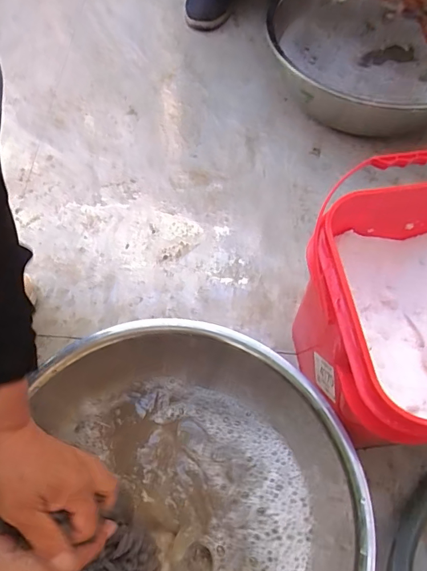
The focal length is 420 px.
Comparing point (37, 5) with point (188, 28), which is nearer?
point (188, 28)

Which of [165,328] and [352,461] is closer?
[352,461]

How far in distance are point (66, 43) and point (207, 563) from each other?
0.994m

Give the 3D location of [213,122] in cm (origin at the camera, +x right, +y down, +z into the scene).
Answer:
(-0.6, -28.5, 79.1)

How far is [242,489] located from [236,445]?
0.051 meters

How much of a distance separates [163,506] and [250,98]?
0.705 metres

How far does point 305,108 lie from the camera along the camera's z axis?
745mm

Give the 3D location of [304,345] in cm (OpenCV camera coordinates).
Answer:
(12.0, 8.5, 56.8)

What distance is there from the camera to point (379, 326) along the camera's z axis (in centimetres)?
45.2

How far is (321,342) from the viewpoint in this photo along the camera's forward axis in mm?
554

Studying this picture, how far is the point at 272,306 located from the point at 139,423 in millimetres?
253

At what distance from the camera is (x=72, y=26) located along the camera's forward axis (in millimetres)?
962

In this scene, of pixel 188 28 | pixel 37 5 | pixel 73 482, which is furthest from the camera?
pixel 37 5

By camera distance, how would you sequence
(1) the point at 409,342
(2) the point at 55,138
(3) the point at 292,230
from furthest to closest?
(2) the point at 55,138
(3) the point at 292,230
(1) the point at 409,342

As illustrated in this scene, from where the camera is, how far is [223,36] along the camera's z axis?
900mm

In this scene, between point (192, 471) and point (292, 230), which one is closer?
point (192, 471)

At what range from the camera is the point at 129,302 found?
1.996ft

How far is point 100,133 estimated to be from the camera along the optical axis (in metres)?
0.774

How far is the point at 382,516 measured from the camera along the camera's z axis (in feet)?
1.537

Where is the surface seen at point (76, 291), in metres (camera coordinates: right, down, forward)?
(-0.212, 0.013, 0.624)

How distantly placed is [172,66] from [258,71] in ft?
0.549

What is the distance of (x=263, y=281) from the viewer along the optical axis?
62.8cm

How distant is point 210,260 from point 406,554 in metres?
0.436
